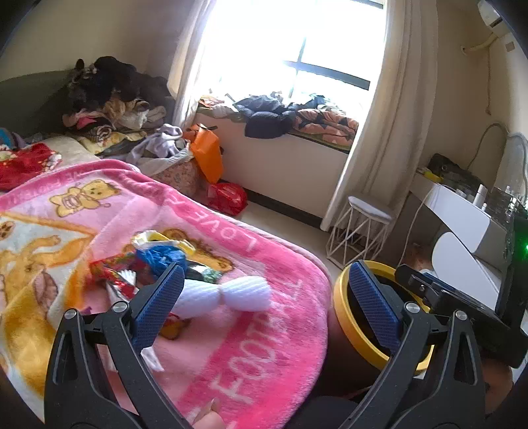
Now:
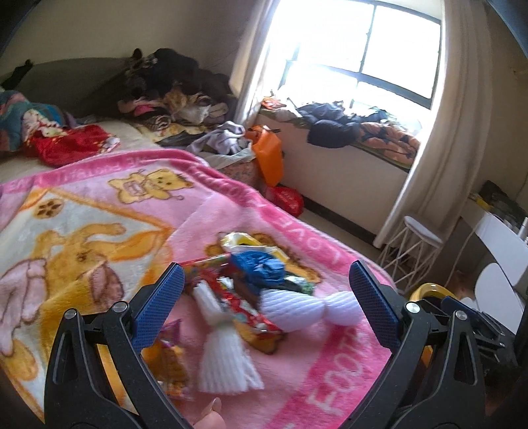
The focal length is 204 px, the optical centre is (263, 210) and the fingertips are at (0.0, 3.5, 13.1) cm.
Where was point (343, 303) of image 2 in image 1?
[240, 288]
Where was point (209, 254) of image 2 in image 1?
[123, 252]
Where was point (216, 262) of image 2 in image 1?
[124, 258]
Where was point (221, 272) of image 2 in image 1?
[130, 267]
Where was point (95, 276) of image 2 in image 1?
[37, 282]
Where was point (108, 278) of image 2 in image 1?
[46, 282]
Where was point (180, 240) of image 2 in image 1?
[99, 242]
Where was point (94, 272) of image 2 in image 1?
[36, 278]
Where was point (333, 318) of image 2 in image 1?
[233, 304]
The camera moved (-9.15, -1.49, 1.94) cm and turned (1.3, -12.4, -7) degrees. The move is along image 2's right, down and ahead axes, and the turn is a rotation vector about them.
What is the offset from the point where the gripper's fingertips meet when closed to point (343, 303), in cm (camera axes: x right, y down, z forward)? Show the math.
In image 1: (240, 288)
Lens distortion: too large to triangulate
Depth by eye ≈ 23.0 cm
Right of the camera ≈ 10.3 cm
Down from the camera ≈ 12.1 cm
From the fingertips = (right, down, depth) - fingertips = (10.3, 12.1, 23.0) - (0.0, 3.5, 13.1) = (10.3, 8.6, 9.9) cm
Between the fingers? no
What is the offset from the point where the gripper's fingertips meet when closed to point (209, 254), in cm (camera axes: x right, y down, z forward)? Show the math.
In image 1: (123, 252)
Lens distortion: too large to triangulate
Depth by eye ≈ 30.6 cm
Right of the camera ≈ -8.5 cm
Down from the camera ≈ 7.0 cm
From the fingertips = (right, down, depth) - fingertips = (-8.5, 7.0, 30.6) - (0.0, 3.5, 13.1) = (-8.5, 3.5, 17.5) cm
Between the fingers? no
